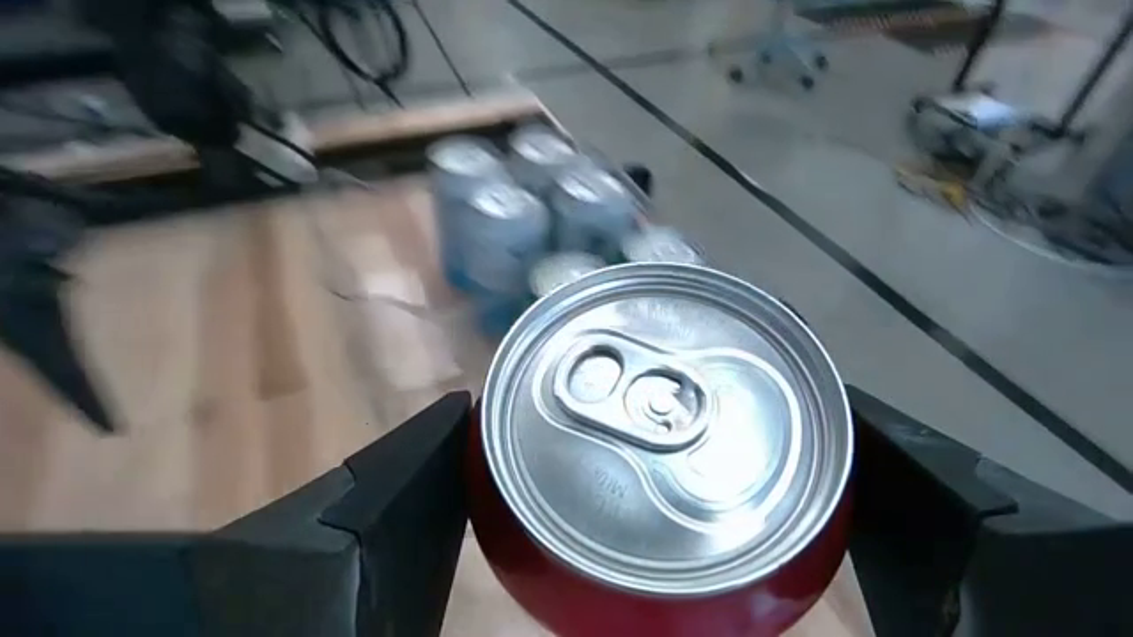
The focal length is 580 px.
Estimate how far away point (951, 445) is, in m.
0.080
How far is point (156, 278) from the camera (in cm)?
52.7
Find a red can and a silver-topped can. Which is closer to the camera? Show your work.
Red can: pixel (662, 445), depth ≈ 8.3 cm
Silver-topped can: pixel (655, 245), depth ≈ 38.9 cm
Depths: 8.3 < 38.9
Answer: red can
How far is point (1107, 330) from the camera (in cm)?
185.2
